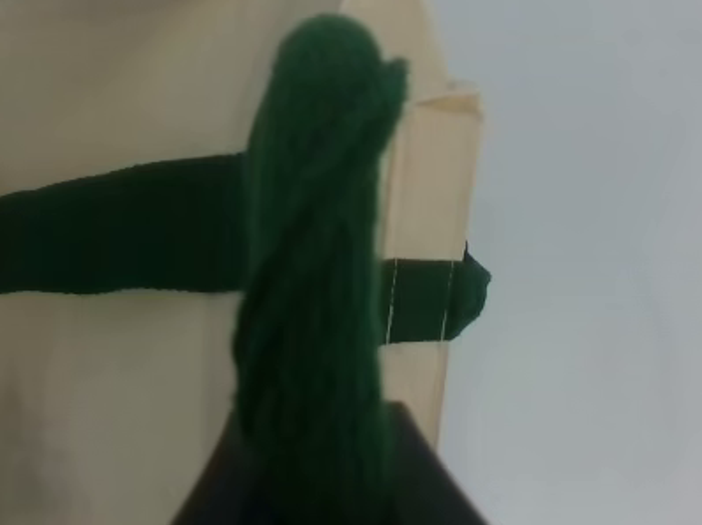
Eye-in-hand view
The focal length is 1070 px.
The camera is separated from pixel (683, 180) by 47.2 cm.
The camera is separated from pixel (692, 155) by 47.5 cm.
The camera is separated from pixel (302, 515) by 9.6 cm.
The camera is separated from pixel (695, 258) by 46.8 cm.
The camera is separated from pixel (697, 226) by 47.0 cm.
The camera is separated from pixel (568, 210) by 45.1 cm.
